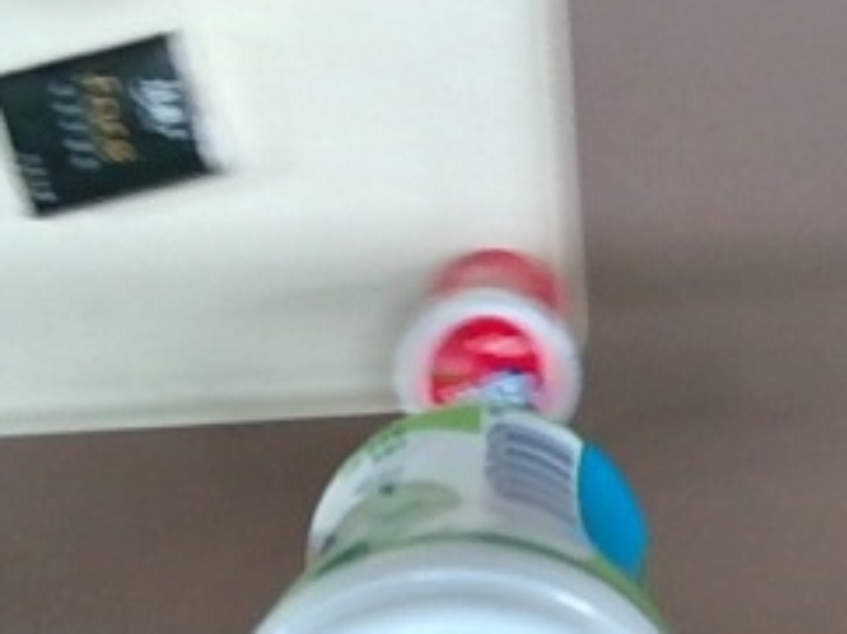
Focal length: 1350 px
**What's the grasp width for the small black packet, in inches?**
2.7 in

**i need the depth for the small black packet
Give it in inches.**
19.4 in

